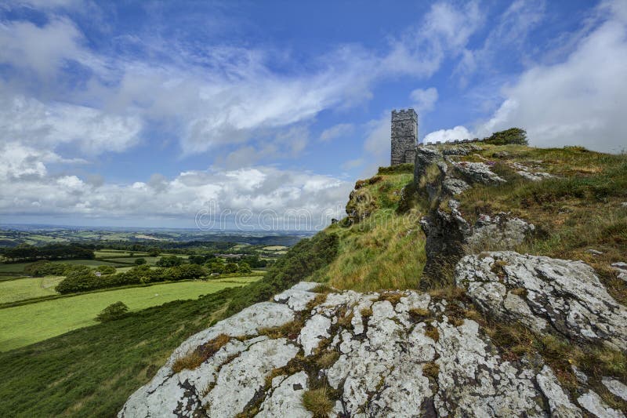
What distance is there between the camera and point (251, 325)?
19.8 feet

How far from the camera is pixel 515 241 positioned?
7137mm

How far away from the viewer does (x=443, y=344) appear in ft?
14.5

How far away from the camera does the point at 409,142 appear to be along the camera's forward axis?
49.6 metres

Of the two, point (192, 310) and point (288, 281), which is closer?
point (288, 281)

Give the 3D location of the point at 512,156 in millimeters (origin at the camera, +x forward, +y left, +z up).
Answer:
(15125, -11679, 3075)

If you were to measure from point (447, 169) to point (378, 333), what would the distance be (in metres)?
10.9

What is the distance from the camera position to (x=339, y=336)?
5254 millimetres

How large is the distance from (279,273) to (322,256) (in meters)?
5.91

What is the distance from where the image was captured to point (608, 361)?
333 centimetres

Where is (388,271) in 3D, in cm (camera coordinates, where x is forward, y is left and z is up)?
(1058, -307, -257)

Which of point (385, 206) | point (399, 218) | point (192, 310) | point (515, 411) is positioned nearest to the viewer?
point (515, 411)

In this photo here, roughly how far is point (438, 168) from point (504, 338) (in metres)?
12.7

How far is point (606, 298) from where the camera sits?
4.07 m

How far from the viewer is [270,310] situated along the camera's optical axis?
6.53m

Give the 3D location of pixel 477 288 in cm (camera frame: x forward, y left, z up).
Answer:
(506, -322, -155)

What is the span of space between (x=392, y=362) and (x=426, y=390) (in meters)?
0.65

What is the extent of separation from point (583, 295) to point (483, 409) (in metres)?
2.54

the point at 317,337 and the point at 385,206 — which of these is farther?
the point at 385,206

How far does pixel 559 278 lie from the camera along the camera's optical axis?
4.51m

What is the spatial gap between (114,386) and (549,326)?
95.5ft

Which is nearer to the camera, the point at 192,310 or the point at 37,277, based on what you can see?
the point at 192,310

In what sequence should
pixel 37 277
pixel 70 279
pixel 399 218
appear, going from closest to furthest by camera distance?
pixel 399 218, pixel 70 279, pixel 37 277
